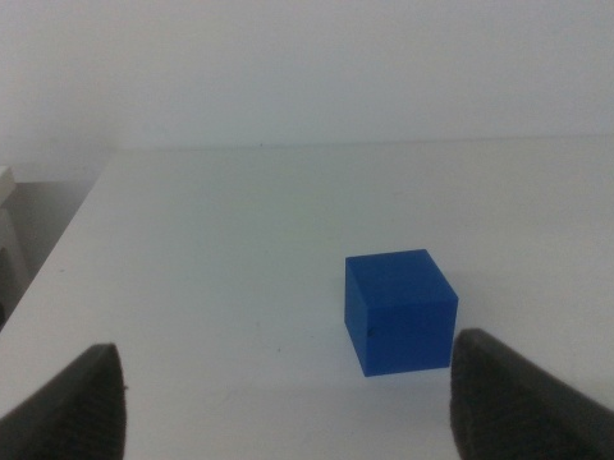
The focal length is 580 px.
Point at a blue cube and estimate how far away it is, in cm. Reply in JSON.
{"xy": [402, 298], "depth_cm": 31.0}
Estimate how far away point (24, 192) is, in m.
0.69
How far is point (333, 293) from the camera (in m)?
0.41
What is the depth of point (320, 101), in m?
0.62
